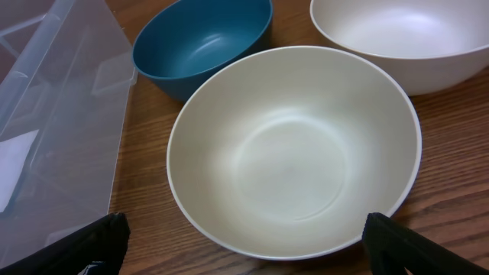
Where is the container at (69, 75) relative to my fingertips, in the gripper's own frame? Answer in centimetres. 15.8 centimetres left, then 2.9 centimetres up, then 15.3 centimetres forward
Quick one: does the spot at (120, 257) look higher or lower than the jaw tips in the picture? lower
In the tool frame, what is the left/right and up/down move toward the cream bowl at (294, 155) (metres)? 0.047 metres right, then 0.040 metres down
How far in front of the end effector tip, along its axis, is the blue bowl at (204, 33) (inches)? 12.0 inches
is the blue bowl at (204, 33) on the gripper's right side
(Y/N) N
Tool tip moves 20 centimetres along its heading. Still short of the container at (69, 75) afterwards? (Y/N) N
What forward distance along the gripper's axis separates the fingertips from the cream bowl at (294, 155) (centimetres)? 13.0 centimetres
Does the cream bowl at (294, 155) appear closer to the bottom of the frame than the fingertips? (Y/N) N
